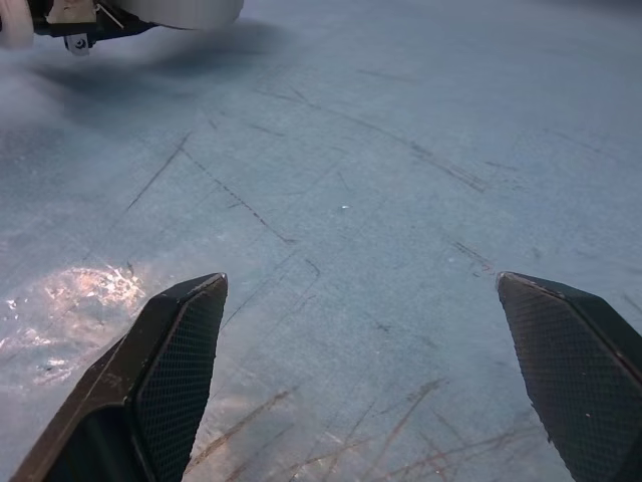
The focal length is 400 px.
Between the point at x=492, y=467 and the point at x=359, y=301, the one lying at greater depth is the point at x=359, y=301.
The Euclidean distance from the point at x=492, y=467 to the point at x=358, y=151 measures 15.1 centimetres.
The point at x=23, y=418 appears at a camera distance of 12.9 centimetres.
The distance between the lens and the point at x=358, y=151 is 20.9 centimetres.
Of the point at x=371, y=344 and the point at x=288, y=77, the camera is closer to the point at x=371, y=344.
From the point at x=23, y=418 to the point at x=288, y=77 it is 22.7 centimetres.
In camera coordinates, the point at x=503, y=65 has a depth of 26.3 centimetres.
